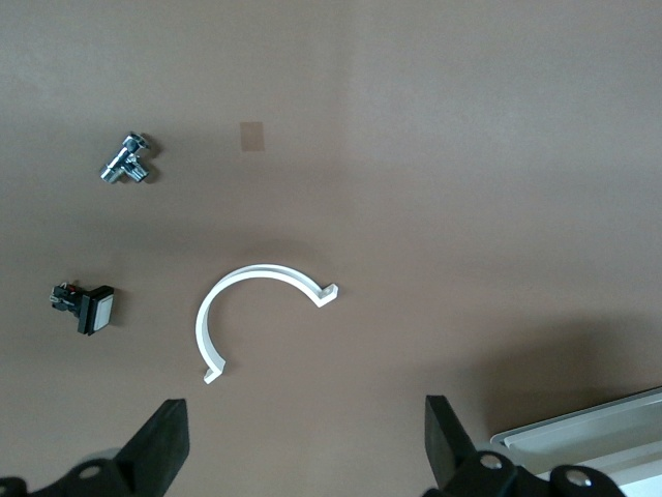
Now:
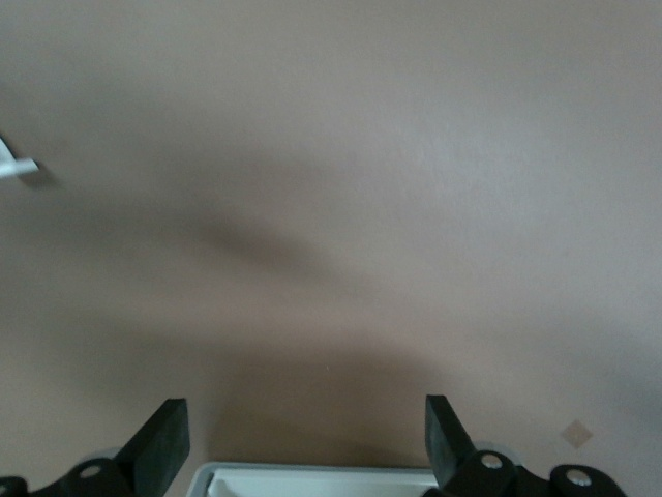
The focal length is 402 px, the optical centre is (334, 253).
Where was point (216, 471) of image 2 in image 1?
[504, 439]
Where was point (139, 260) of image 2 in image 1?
[414, 320]
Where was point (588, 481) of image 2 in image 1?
on the gripper
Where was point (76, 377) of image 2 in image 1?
[388, 411]
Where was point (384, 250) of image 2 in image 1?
[584, 250]
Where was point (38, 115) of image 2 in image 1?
[327, 253]
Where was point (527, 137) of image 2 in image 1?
out of view
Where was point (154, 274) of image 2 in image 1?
[426, 326]
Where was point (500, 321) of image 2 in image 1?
out of view
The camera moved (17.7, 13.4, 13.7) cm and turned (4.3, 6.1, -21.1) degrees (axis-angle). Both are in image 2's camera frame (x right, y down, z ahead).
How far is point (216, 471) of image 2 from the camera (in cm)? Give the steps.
Same point in image 1: (504, 439)
Lens distortion: small
With the camera's turn undone = (504, 439) rotated by (-4.3, -6.1, 21.1) degrees = (379, 513)
Parallax in x = 379 - 216 = 163 px
Pixels from centre = 379 - 334 = 45 px
Depth = (focal length * move right - pixels from centre * move ahead) / parallax = (402 * 17.7 - 45 * 13.7) / 163 = (7115.4 - 616.5) / 163 = 6498.9 / 163 = 39.9 cm
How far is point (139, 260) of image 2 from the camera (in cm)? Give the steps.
Same point in image 1: (414, 320)
Lens distortion: small
With the camera's turn undone = (414, 320) rotated by (-4.3, -6.1, 21.1) degrees = (337, 367)
Parallax in x = 337 - 139 = 198 px
Pixels from centre = 337 - 334 = 3 px
Depth = (focal length * move right - pixels from centre * move ahead) / parallax = (402 * 17.7 - 3 * 13.7) / 198 = (7115.4 - 41.1) / 198 = 7074.3 / 198 = 35.7 cm
